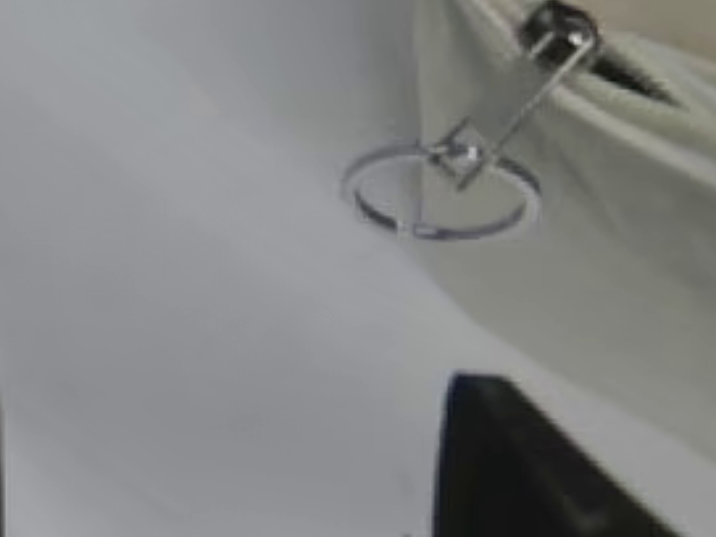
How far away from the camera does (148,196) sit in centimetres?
27.9

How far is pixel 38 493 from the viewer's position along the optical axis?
0.257 metres

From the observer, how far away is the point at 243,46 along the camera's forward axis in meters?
0.294

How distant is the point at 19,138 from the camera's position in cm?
28.3

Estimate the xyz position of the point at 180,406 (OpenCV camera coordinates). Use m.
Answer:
(-0.036, 0.028, 0.263)

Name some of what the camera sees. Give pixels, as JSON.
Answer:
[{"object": "slider", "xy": [556, 35]}]

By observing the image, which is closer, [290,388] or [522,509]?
[522,509]

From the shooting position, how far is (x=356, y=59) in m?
0.294

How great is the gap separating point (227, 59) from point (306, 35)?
0.063 ft

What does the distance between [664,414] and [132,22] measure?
0.469 ft

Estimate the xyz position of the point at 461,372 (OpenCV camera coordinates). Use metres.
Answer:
(0.020, 0.020, 0.268)

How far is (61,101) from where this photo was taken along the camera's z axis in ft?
0.941

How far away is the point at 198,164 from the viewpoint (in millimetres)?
283

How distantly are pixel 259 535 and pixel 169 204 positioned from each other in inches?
2.83

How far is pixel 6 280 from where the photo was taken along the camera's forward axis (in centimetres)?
27.2
